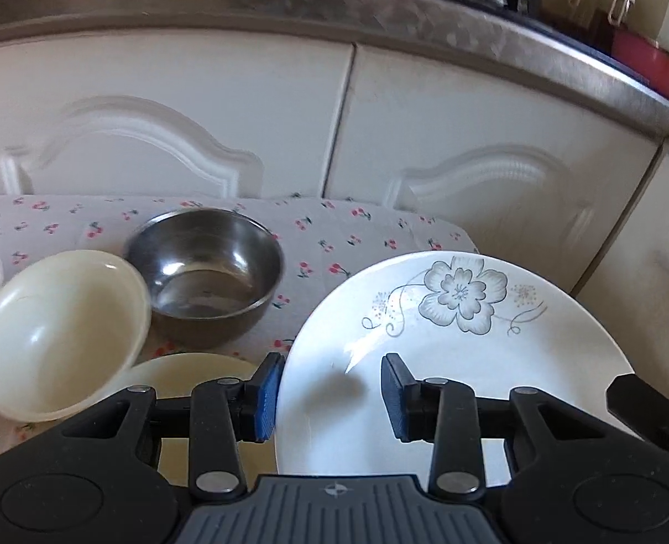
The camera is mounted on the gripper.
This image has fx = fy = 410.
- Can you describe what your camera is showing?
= Behind my black gripper are a white plate with a grey flower design, two cream bowls and a shiny metal bowl on a cloth with a small red print, with white panelled doors beyond.
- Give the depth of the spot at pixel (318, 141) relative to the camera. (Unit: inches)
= 14.2
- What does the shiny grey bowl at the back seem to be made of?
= Stainless steel or similar metal
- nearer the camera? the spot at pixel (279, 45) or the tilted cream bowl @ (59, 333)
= tilted cream bowl @ (59, 333)
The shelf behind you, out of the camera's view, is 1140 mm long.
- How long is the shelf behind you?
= The shelf behind me is 1140 mm long.
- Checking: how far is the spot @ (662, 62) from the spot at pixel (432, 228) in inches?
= 16.3
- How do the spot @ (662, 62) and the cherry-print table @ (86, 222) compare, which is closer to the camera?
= cherry-print table
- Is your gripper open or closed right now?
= Open
